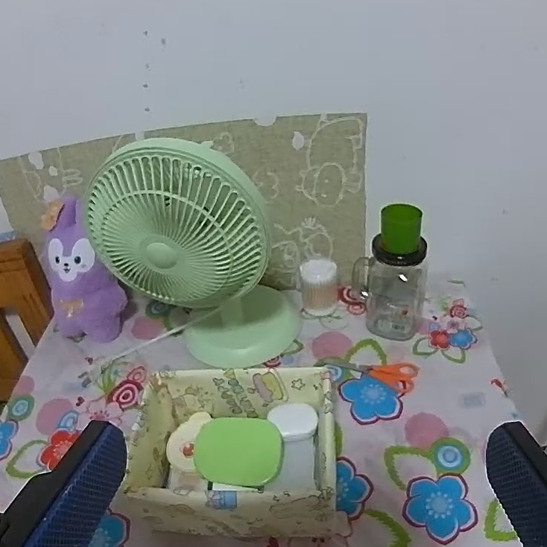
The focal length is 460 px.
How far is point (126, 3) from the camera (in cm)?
47.9
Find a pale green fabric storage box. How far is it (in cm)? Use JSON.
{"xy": [174, 394], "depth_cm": 49.9}
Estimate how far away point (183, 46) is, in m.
0.53
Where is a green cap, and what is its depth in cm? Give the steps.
Location: (397, 220)
Endpoints: (400, 254), (402, 204)
Size in the image = √((402 − 400)² + (254 − 204)²) = 50 px
Actual size ≈ 6.4 cm
Depth = focal length × actual size / size in the image = 460 × 6.4 / 50 = 58.9 cm
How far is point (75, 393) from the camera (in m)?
0.59
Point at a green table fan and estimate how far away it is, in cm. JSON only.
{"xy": [178, 223], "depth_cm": 43.3}
